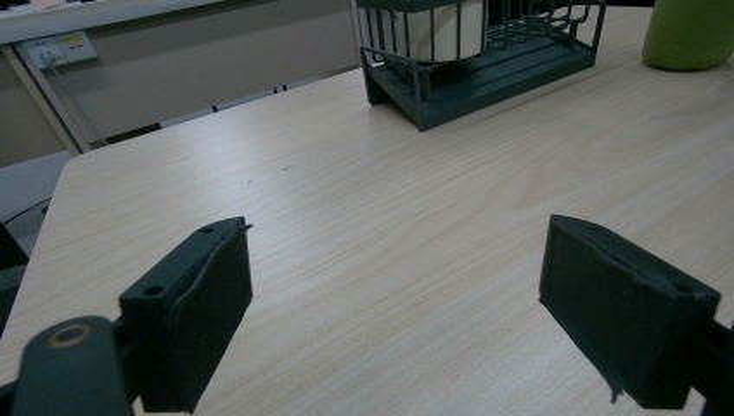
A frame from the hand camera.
depth of the surface at 47,255
In m, please. A rough figure will do. Answer in a sentence.

From the lens, the surface at 47,255 is about 0.26 m away.

what is distance of the basket @ 485,71 to the camera
In m, please. A rough figure will do. Answer in a sentence.

From where the picture was taken, the basket @ 485,71 is about 0.37 m away.

The surface at 319,117 and the surface at 679,212: which is further from the camera? Answer in a sentence.

Of the two, the surface at 319,117 and the surface at 679,212, the farther is the surface at 319,117.

Given the surface at 231,392 and the surface at 624,117, return the one farther from the camera. Answer in a sentence.

When the surface at 231,392 and the surface at 624,117 are compared by camera distance, the farther is the surface at 624,117.

distance from the surface at 679,212 to the basket @ 485,71? In m, please. A rough figure will do. Answer in a sentence.

The distance of the surface at 679,212 from the basket @ 485,71 is about 0.22 m.

is the surface at 700,130 closer than 0.56 m to the camera

Yes

camera to the surface at 106,357 distance pls
In m, please. A rough figure will do. Tell me briefly.

The surface at 106,357 is at a depth of 0.05 m.

